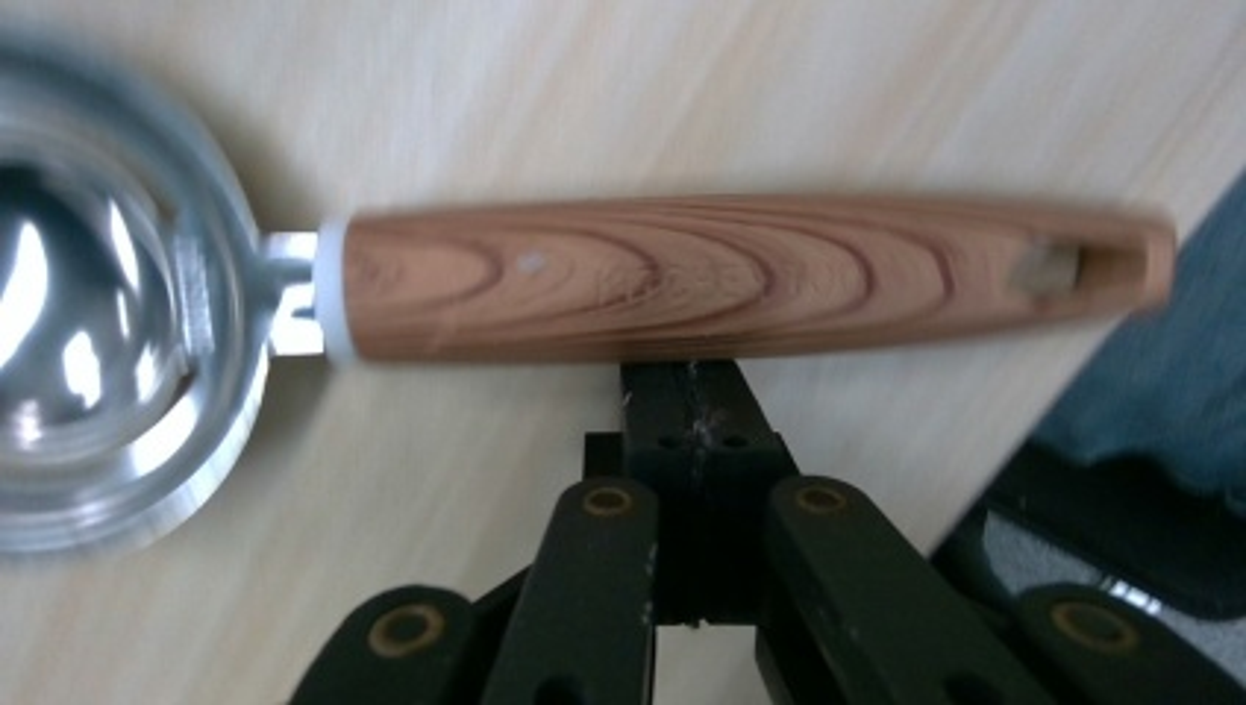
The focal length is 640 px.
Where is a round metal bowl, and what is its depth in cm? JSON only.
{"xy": [104, 295], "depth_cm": 11.6}
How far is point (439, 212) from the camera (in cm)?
13.3
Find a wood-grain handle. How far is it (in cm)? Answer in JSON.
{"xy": [736, 280], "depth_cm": 11.8}
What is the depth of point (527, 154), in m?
0.145
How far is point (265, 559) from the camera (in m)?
0.169
